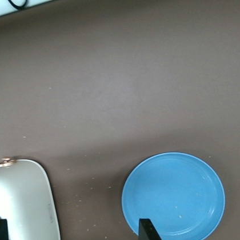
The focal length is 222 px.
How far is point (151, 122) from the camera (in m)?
0.451
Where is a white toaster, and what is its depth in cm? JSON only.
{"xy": [18, 200], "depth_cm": 34.9}
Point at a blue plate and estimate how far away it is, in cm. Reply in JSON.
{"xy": [174, 197], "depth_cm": 45.3}
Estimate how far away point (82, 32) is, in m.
0.451
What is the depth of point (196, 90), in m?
0.434
